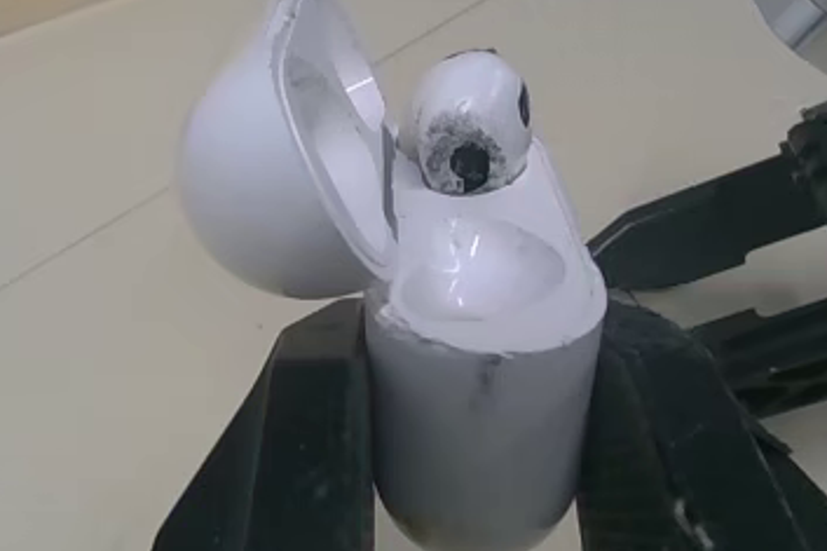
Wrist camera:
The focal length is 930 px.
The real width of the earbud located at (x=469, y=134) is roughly 1.1cm.
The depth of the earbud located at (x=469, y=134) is 8.3cm.
